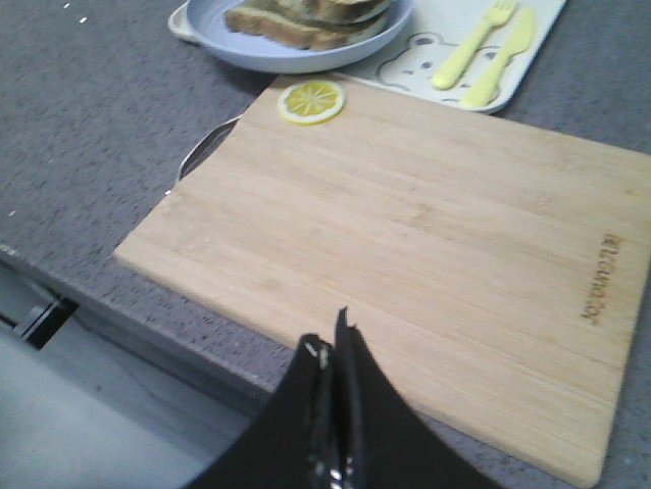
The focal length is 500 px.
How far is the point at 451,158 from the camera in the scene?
1.257ft

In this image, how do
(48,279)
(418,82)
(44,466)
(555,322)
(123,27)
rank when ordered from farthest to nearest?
(44,466), (123,27), (418,82), (48,279), (555,322)

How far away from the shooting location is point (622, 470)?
26.3cm

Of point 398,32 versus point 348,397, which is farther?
point 398,32

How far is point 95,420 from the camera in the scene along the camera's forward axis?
1.20 m

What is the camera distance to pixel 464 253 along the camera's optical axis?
331 millimetres

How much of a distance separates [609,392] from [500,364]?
0.06 meters

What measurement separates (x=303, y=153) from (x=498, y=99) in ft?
0.57

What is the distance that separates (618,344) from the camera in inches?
11.27

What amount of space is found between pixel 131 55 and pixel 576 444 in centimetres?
53.4

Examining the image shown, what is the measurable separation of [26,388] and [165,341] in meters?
1.16

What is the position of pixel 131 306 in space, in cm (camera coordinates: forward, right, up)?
(35.2, -13.5, -4.3)

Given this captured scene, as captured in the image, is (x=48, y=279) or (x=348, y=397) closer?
(x=348, y=397)

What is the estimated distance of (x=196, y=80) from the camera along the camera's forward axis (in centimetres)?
50.2

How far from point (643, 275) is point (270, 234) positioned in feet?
0.78

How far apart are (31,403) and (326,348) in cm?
139.5

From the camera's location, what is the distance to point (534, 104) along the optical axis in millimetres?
435

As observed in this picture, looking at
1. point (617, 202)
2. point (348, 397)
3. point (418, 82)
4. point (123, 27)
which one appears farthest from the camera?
point (123, 27)

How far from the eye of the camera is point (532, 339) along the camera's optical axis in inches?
11.52

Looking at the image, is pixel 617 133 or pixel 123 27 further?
pixel 123 27

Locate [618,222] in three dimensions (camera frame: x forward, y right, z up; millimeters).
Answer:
(335, 193, 15)

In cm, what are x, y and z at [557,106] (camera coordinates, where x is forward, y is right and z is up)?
(43.1, 19.8, 11.8)

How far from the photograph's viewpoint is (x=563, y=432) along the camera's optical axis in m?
0.26
